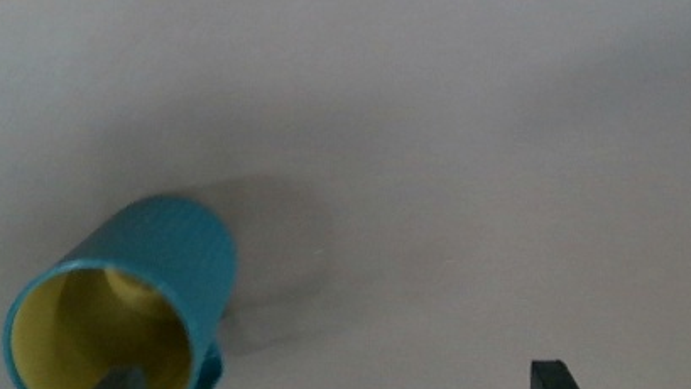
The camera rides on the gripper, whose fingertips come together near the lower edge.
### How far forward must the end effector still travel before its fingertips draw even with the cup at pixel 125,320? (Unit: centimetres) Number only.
17.4

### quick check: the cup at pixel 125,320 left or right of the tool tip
left

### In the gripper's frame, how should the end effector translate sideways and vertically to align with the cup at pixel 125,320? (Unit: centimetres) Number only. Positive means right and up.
(-12.2, -5.7)

